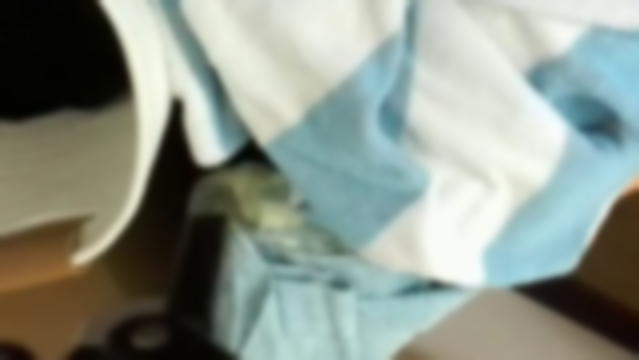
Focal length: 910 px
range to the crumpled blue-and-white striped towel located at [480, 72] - 542 mm
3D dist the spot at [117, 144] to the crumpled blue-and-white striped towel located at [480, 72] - 288 mm
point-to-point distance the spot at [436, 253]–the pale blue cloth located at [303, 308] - 128 mm
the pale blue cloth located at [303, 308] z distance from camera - 704 mm
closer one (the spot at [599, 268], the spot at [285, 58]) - the spot at [285, 58]
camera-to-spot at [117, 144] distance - 684 mm
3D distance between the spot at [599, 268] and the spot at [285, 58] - 1211 mm
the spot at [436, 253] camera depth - 629 mm
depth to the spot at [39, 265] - 621 mm
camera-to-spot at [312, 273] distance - 701 mm
